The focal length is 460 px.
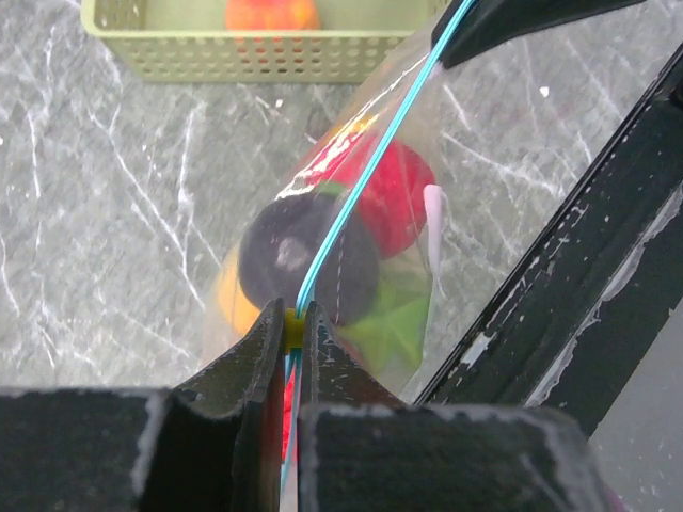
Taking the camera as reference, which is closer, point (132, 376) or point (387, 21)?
point (132, 376)

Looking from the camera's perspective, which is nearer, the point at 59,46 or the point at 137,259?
the point at 137,259

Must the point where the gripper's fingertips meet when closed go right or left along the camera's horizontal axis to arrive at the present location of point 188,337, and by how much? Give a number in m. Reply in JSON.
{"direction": "left", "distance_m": 0.115}

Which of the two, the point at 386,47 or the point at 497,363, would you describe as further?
the point at 497,363

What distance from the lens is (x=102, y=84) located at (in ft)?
1.360

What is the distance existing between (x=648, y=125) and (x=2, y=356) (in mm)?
601

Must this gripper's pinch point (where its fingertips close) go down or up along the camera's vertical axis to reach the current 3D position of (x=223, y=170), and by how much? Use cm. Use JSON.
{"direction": "up", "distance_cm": 9.5}

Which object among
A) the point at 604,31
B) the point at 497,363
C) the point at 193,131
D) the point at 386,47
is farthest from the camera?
the point at 604,31

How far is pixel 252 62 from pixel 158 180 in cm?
13.1

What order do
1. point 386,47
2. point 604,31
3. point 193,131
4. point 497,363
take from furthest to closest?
point 604,31 > point 193,131 > point 497,363 > point 386,47

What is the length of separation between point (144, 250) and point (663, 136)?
0.473 metres

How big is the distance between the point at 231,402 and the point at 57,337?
37.6 centimetres

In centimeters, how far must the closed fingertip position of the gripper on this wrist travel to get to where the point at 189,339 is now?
26.2

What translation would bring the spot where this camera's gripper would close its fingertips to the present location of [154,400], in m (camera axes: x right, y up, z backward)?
(0.000, 0.008, 0.115)

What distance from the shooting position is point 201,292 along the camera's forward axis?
0.386 metres

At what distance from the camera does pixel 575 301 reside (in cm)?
39.5

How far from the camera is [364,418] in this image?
33 millimetres

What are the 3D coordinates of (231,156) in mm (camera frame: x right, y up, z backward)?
(-99, 89, -408)

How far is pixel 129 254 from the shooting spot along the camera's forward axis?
38.8 centimetres

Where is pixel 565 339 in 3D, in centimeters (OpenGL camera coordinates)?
(18.5, -7.0, -38.9)

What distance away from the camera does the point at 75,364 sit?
371 millimetres

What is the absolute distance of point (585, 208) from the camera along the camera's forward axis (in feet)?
1.354

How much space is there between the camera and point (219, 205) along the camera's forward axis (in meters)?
0.400

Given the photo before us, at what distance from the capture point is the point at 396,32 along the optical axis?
0.345m

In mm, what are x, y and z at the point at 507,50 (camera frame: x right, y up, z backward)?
(155, 192, -438)

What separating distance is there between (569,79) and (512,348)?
25.5 cm

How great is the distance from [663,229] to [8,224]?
0.572 m
